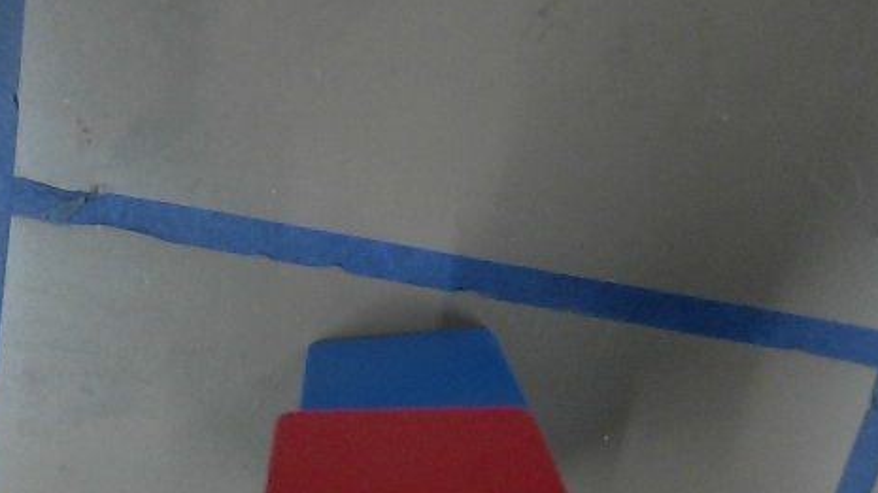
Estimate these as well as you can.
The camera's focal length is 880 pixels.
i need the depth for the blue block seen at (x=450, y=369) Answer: Approximately 7.9 in
